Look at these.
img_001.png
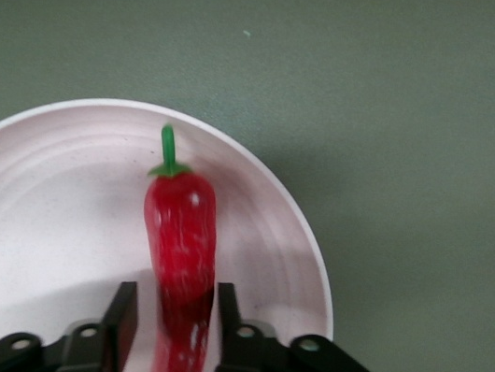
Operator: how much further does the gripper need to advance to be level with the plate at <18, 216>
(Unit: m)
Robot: about 0.010 m
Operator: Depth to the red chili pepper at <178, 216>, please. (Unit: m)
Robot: about 0.142 m
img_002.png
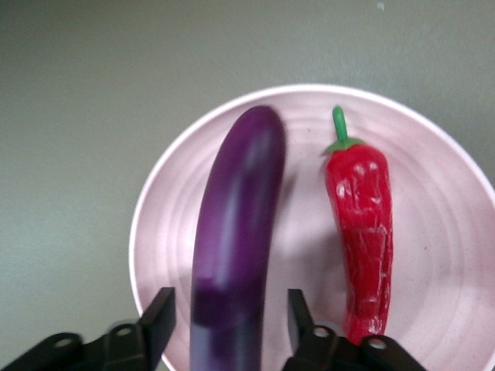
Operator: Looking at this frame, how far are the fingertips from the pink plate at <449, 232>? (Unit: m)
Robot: about 0.121 m
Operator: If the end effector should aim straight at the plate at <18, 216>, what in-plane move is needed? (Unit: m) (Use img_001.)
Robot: 0.075 m left, then 0.037 m up
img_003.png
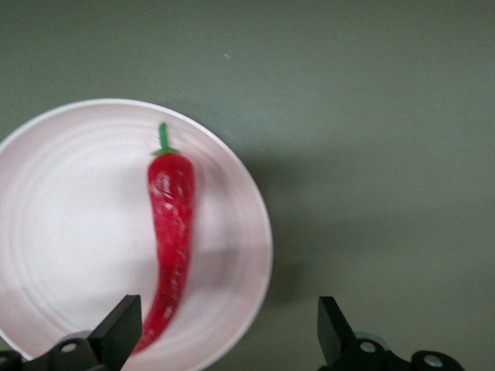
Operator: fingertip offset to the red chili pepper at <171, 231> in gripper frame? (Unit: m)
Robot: 0.039 m left, then 0.033 m up, then 0.027 m forward
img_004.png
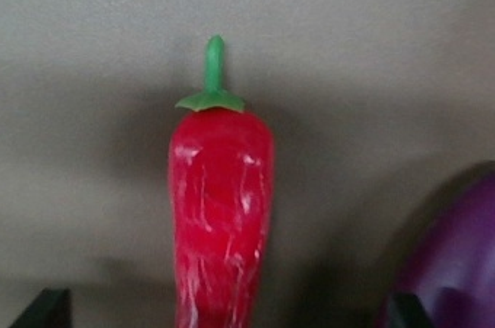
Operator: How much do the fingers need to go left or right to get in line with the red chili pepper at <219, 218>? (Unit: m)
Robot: 0.003 m left
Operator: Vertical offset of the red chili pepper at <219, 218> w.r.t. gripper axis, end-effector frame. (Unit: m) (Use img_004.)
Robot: 0.026 m up
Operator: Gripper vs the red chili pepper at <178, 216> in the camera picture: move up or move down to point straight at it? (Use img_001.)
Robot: up
